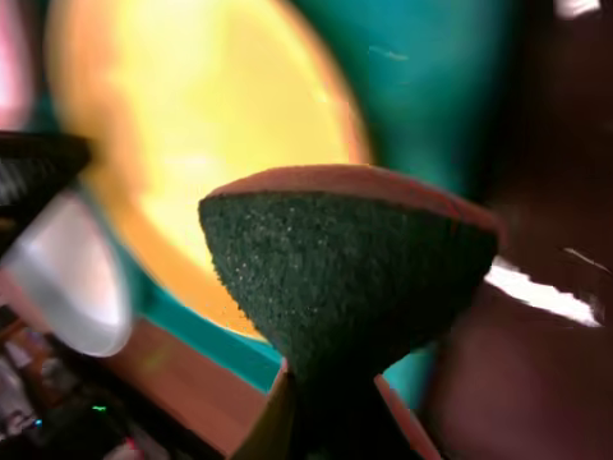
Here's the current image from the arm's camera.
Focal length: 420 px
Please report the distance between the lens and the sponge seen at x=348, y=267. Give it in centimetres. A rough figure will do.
7 cm.

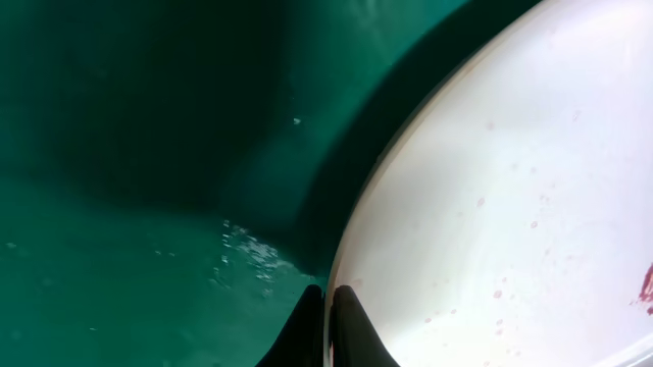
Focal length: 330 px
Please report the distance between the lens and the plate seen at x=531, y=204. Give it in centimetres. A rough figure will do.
10 cm.

